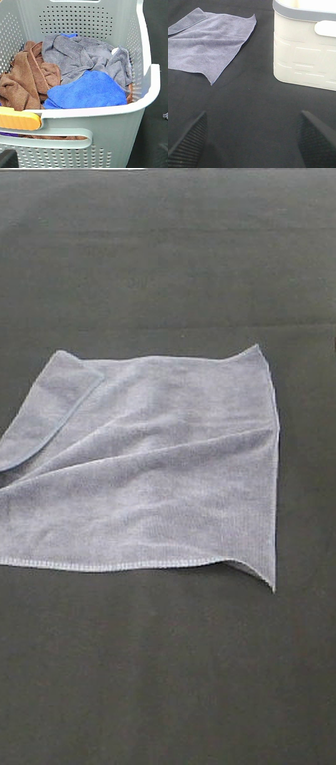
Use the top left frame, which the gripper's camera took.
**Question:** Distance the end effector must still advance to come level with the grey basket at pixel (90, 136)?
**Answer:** Around 12.2 centimeters forward.

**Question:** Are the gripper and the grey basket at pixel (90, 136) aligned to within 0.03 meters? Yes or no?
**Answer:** No.

